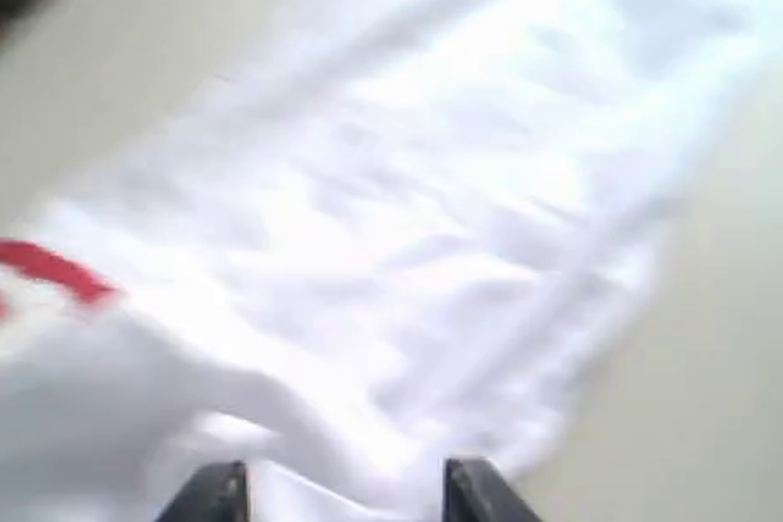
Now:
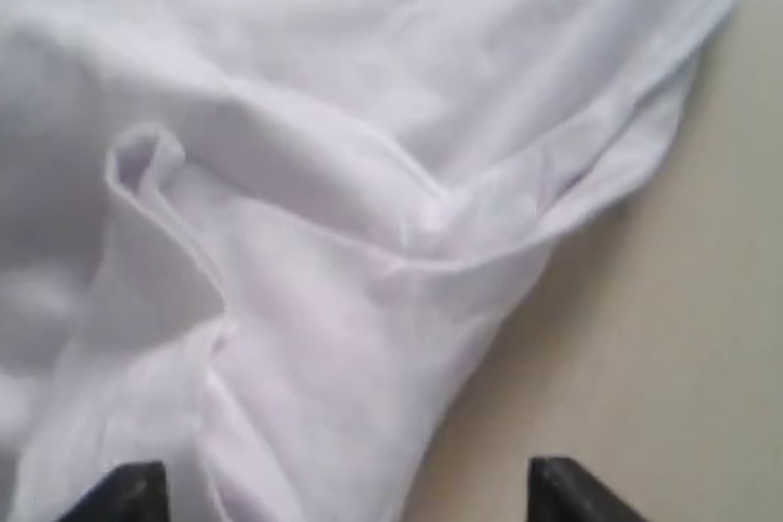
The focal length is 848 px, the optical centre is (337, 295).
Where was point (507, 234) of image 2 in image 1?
hidden
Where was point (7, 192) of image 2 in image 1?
[70, 435]
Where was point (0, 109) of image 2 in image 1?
[78, 367]
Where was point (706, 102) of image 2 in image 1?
[594, 387]
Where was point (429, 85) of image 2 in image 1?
[398, 354]
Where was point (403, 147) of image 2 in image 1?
[373, 401]
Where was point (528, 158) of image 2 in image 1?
[471, 427]
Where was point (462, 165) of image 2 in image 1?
[419, 424]
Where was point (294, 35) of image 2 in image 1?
[297, 300]
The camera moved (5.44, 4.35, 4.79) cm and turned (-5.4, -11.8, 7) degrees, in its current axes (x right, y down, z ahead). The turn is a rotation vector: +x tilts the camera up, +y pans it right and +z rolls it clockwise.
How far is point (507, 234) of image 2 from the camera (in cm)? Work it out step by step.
Match in image 1: hidden, so can't triangulate
Depth by eye ≈ 20.5 cm
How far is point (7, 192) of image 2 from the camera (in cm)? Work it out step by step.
Match in image 1: (70, 435)
Lens distortion: small
Without the rotation = (70, 435) rotated by (5.4, 11.8, -7) degrees = (267, 369)
Disparity in x = 267 − 7 = 260 px
Pixels from centre = 267 − 337 = -70 px
Depth = (focal length × move right − pixels from centre × move ahead) ÷ disparity = (848 × 5.44 − (-70) × 4.79) ÷ 260 = (4613.12 − (-335.3)) ÷ 260 = 4948.42 ÷ 260 = 19.0 cm
